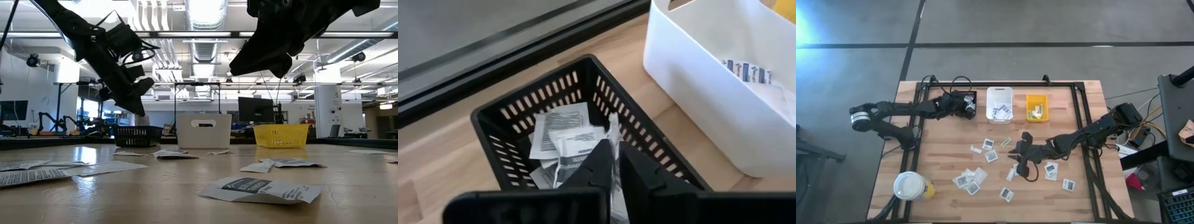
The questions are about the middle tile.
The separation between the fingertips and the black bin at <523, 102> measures 4.0 in.
